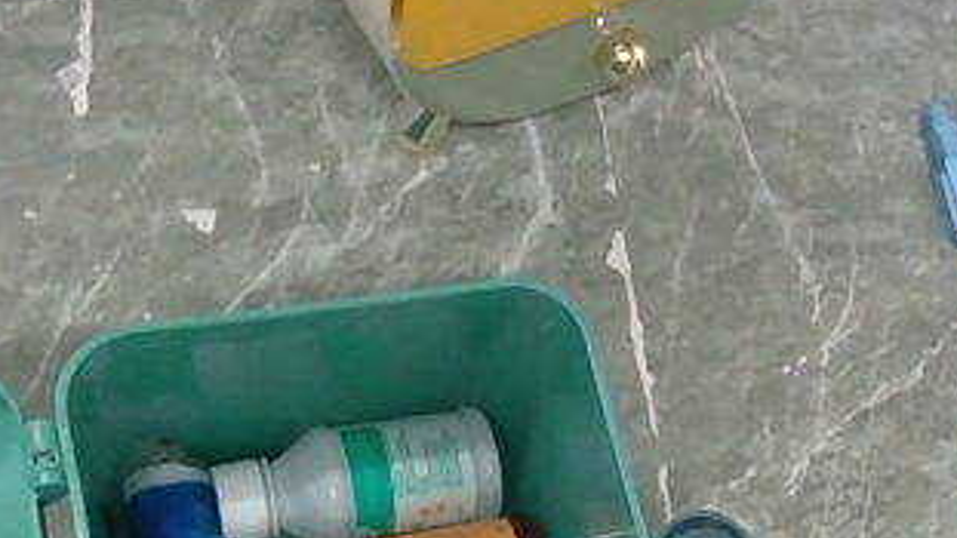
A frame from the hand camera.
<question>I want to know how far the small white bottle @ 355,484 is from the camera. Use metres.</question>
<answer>0.424</answer>
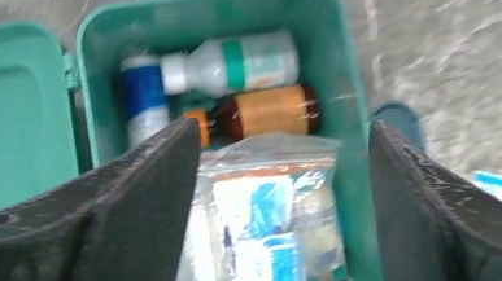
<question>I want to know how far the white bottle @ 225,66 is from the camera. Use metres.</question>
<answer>0.372</answer>
